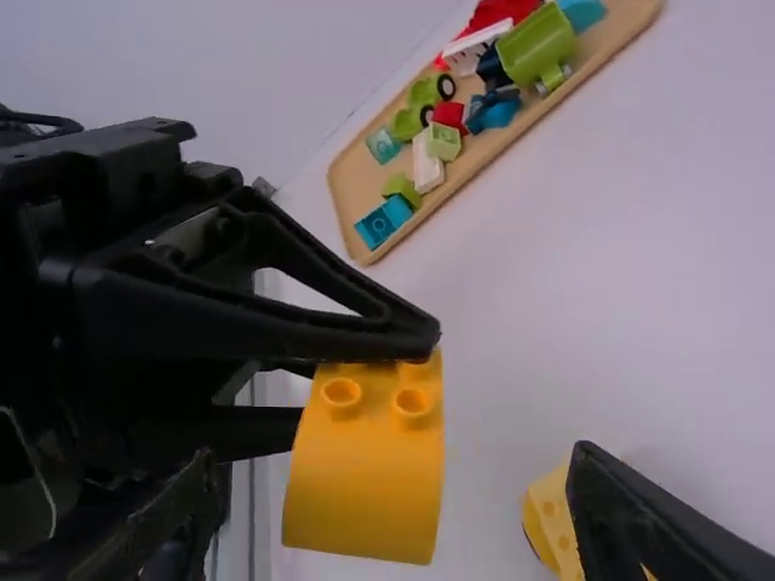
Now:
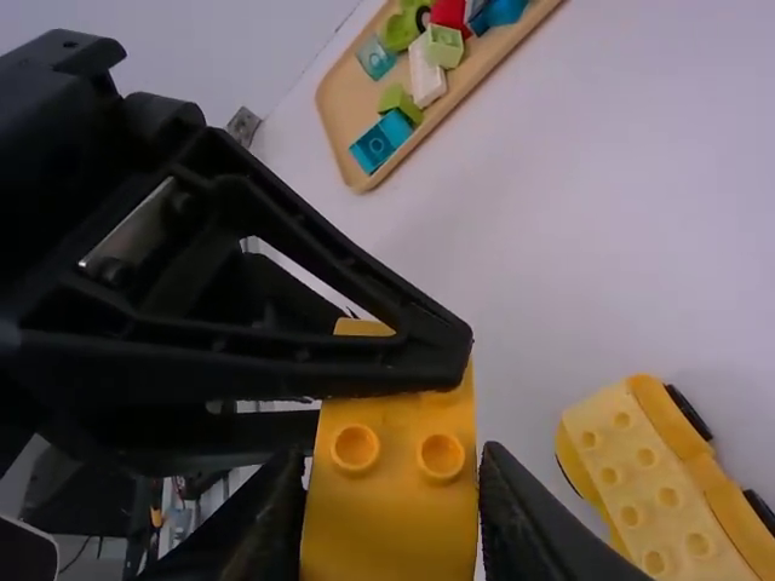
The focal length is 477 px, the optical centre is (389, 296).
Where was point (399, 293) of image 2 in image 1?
moved
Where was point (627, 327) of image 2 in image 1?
[591, 407]
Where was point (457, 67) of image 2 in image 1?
[454, 160]
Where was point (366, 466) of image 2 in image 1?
moved
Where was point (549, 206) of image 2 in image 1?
[528, 292]
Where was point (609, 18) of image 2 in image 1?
[585, 132]
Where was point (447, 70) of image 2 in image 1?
[445, 162]
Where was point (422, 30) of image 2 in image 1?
[425, 125]
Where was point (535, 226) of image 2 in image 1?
[516, 310]
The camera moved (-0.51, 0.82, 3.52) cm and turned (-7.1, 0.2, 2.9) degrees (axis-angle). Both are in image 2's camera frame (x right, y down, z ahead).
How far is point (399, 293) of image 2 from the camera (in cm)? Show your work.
Same point in image 1: it moved, so can't triangulate
Estimated depth ≈ 10.1 cm
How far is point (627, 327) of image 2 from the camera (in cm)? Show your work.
Same point in image 1: (591, 407)
Lens distortion: small
Corrected for the turn = (591, 407) rotated by (7.1, -0.2, -2.9) degrees = (589, 336)
Parallax in x = 589 - 627 = -38 px
Pixels from centre = 589 - 389 = 200 px
Depth = (focal length × move right - pixels from centre × move ahead) / parallax = (477 × (-0.51) - 200 × 3.52) / (-38) = (-243.27 - 704) / (-38) = -947.27 / (-38) = 24.9 cm
